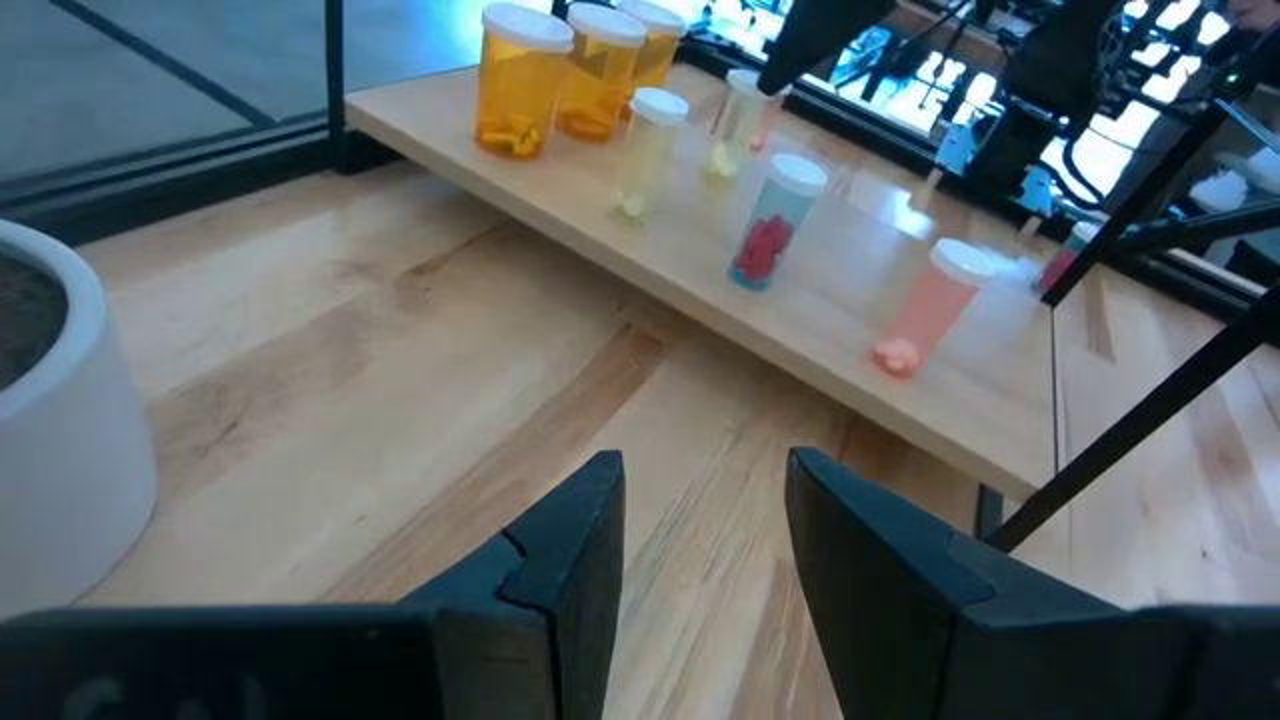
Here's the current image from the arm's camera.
Q1. A point one quarter of the way from the pink bottle near (957,273) toward the yellowish bottle near (661,109) lies on which side of the pink bottle near (957,273), left or right?
A) right B) left
A1. B

Q2. If I put my fingers on the right side of the yellowish bottle near (661,109), from the camera's view, are they between the yellowish bottle near (661,109) and the pink bottle near (957,273)?
A) no B) yes
A2. B

